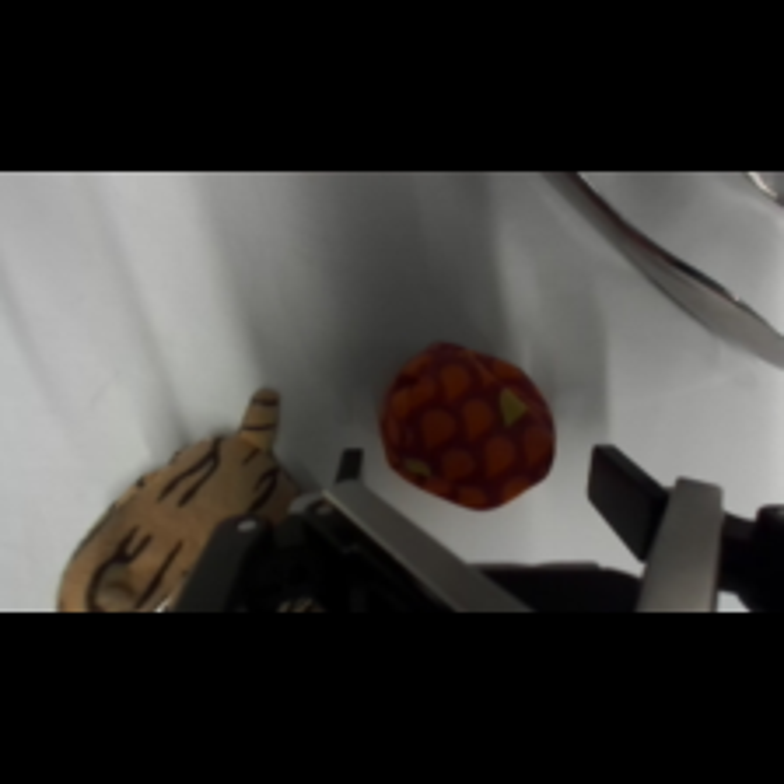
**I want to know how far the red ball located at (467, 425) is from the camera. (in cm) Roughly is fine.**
15cm.

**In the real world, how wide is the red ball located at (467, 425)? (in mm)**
65mm.

